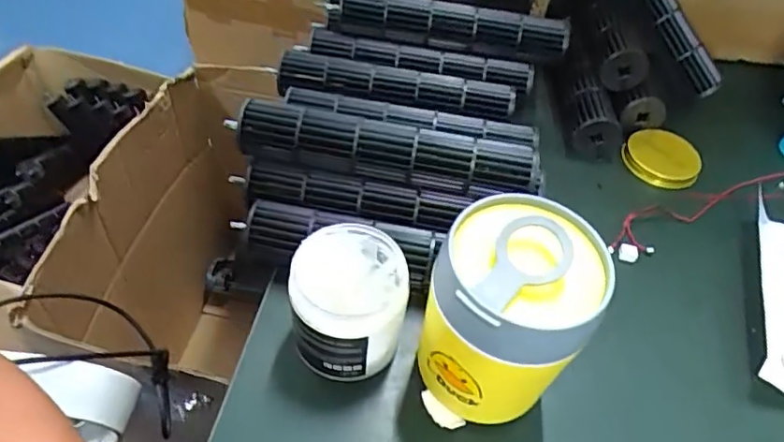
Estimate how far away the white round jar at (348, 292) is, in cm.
36.7
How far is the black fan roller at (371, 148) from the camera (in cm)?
43.4
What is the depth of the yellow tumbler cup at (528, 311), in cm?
32.9
